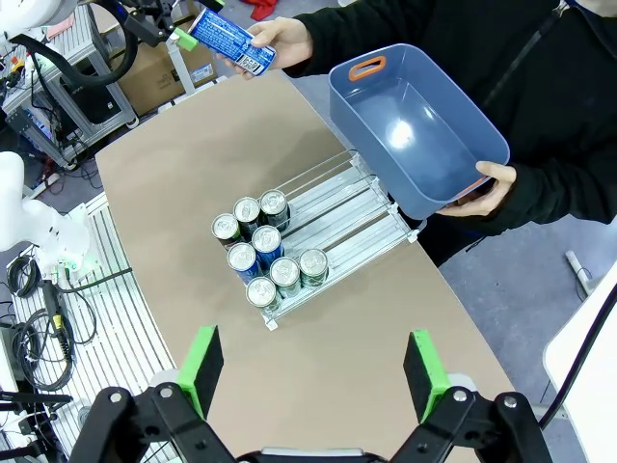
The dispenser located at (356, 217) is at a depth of 0.769 m.
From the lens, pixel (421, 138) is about 0.572 m away.
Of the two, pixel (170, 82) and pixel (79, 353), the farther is pixel (170, 82).
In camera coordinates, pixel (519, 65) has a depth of 0.450 m.
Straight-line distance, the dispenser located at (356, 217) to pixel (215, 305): 0.364 m.
